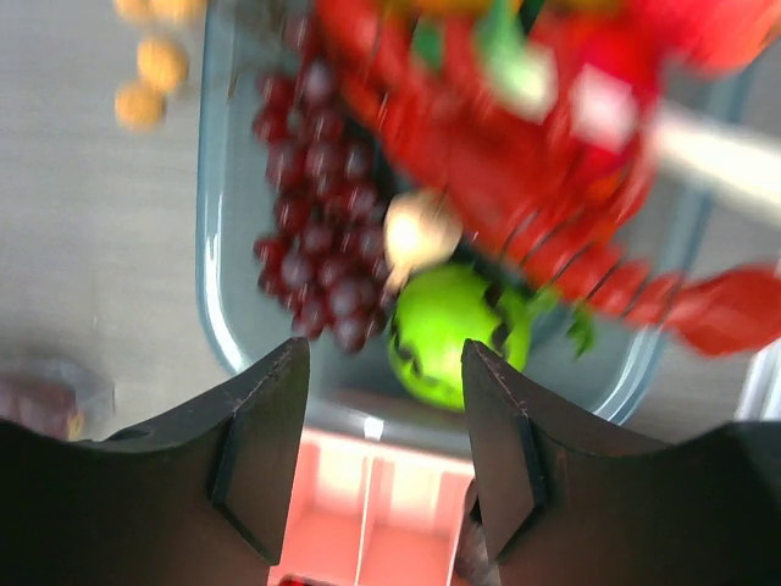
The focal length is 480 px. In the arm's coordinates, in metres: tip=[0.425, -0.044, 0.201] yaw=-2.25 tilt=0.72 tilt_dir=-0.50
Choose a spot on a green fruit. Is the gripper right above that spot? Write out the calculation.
Green fruit: at (458, 329)
Where the gripper would land: (421, 288)
Gap right in the picture ≈ 0.021 m
Gap up in the picture ≈ -0.019 m
Picture right, in the arm's axes = (cos(yaw), sin(yaw)) = (cos(-2.25), sin(-2.25)) = (-0.628, -0.778)
Picture up, in the arm's axes = (-sin(yaw), cos(yaw)) = (0.778, -0.628)
Move = gap right · picture right + gap up · picture up = 0.021 · (-0.628, -0.778) + (-0.019) · (0.778, -0.628) = (-0.028, -0.004) m
Target = tip + move = (0.425, -0.044) + (-0.028, -0.004) = (0.397, -0.048) m
Length of the move = √((-0.028)² + (-0.004)²) = 0.028 m
Lined up (within 0.02 m)? 0.028 ≥ 0.02, so no
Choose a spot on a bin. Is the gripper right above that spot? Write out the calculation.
Bin: at (220, 293)
Where the gripper would land: (421, 288)
Gap right in the picture ≈ -0.114 m
Gap up in the picture ≈ -0.005 m
Picture right, in the arm's axes = (cos(yaw), sin(yaw)) = (cos(-2.25), sin(-2.25)) = (-0.628, -0.778)
Picture up, in the arm's axes = (-sin(yaw), cos(yaw)) = (0.778, -0.628)
Move = gap right · picture right + gap up · picture up = -0.114 · (-0.628, -0.778) + (-0.005) · (0.778, -0.628) = (0.068, 0.092) m
Target = tip + move = (0.425, -0.044) + (0.068, 0.092) = (0.493, 0.048) m
Length of the move = √(0.068² + 0.092²) = 0.114 m
Lined up (within 0.02 m)? 0.114 ≥ 0.02, so no
